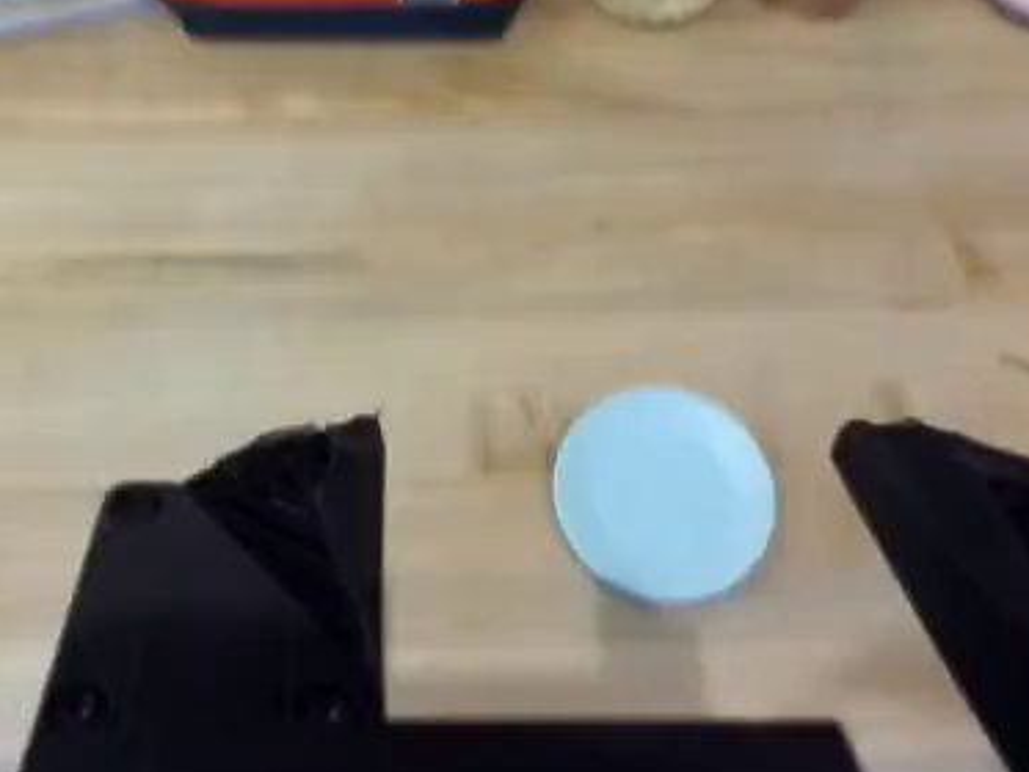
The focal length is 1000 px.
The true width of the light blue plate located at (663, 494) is 4.5 in.
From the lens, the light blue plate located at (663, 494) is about 20.8 in away.
